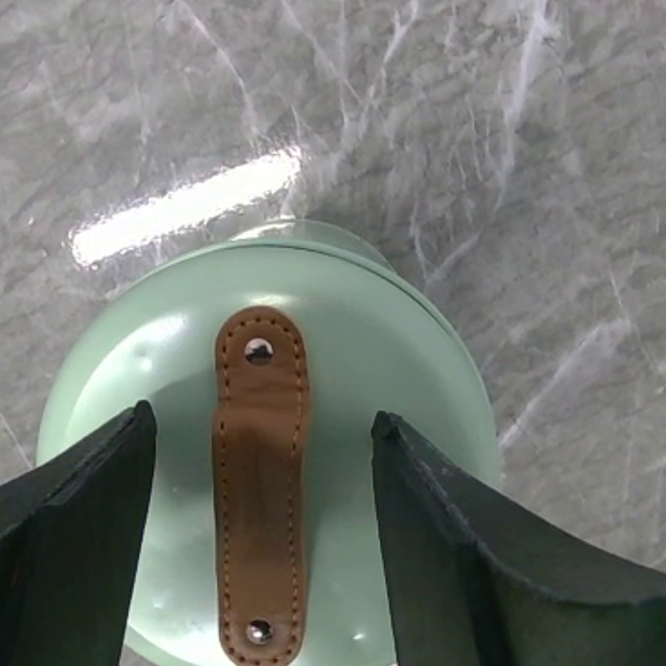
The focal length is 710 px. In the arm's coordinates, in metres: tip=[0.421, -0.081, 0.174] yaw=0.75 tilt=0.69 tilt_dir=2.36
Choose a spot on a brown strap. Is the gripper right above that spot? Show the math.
Brown strap: at (263, 373)
Going straight down, the gripper lands at: (262, 425)
Error right in the image ≈ 0.000 m
Error up in the image ≈ 0.012 m
Image right, in the arm's axes = (cos(yaw), sin(yaw)) = (cos(0.75), sin(0.75)) = (0.732, 0.682)
Image up, in the arm's axes = (-sin(yaw), cos(yaw)) = (-0.682, 0.732)
Move = error right × image right + error up × image up = 0.000 × (0.732, 0.682) + 0.012 × (-0.682, 0.732) = (-0.008, 0.009) m
Goal = tip + move = (0.421, -0.081) + (-0.008, 0.009) = (0.413, -0.072) m
Length of the move = √((-0.008)² + 0.009²) = 0.012 m
Lined up (within 0.02 m)? 0.012 < 0.02, so yes
